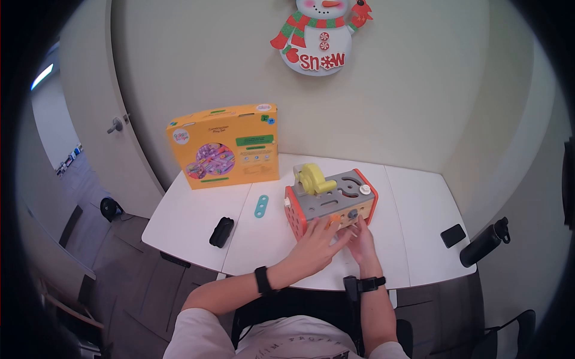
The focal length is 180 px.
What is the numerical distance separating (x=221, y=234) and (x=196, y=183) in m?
0.279

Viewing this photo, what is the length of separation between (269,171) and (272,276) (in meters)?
0.468

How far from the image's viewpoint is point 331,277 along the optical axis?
483mm

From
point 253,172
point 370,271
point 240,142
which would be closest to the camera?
point 370,271

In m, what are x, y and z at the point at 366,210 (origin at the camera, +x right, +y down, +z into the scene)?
(0.219, 0.085, 0.542)

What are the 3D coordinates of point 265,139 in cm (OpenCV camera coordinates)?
(-10.8, -15.2, 62.1)

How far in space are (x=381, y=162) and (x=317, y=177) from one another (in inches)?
23.12

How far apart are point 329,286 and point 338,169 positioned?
501 millimetres

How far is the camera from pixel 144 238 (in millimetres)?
524

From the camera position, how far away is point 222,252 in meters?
0.538

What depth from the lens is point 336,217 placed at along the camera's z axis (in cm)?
48.4

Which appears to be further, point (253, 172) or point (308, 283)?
point (253, 172)

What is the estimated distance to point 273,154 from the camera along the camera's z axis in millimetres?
681

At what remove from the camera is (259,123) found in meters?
0.572

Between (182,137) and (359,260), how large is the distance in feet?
2.228

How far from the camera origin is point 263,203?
2.234ft

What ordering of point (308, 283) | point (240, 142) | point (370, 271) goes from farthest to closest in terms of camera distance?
point (240, 142) > point (308, 283) > point (370, 271)

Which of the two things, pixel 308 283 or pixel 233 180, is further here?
pixel 233 180

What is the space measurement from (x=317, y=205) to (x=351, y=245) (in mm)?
160

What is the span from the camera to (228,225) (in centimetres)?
59.3

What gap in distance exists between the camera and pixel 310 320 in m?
0.444

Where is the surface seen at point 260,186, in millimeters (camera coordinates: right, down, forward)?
(-148, 12, 749)
